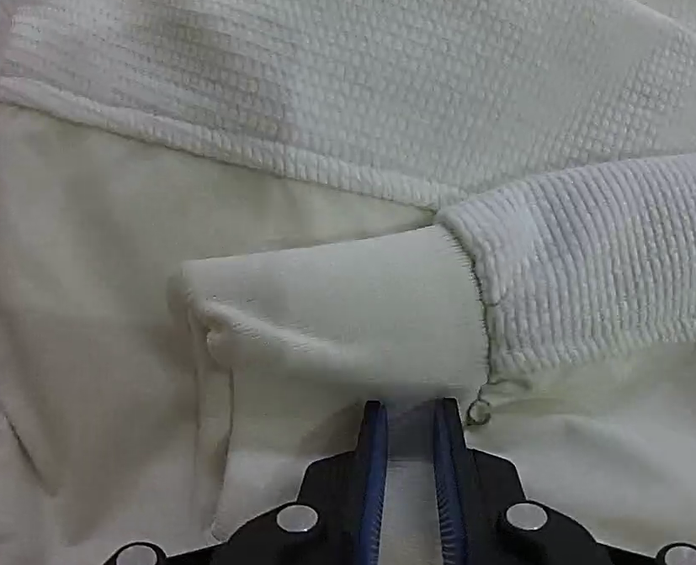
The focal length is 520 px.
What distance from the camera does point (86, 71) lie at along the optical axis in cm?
13.1

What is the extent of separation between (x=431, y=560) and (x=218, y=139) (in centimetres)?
12.6

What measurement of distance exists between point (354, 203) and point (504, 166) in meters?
0.041

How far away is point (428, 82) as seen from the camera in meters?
0.131

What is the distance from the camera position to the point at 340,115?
132mm

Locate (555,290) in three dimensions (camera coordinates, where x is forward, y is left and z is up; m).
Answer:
(0.122, -0.052, -0.002)

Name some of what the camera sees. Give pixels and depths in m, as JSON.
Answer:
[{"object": "cream white sweatshirt", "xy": [375, 29], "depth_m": 0.129}]

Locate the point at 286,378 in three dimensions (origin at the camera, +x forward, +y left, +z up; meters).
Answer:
(0.127, 0.016, -0.024)

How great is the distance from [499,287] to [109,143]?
0.115 meters

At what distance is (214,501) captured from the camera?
0.133 m

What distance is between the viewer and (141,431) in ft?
0.460

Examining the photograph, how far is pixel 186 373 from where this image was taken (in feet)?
0.453

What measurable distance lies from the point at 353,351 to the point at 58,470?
0.105 m

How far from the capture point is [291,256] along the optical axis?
129 millimetres

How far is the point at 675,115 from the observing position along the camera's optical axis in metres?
0.128
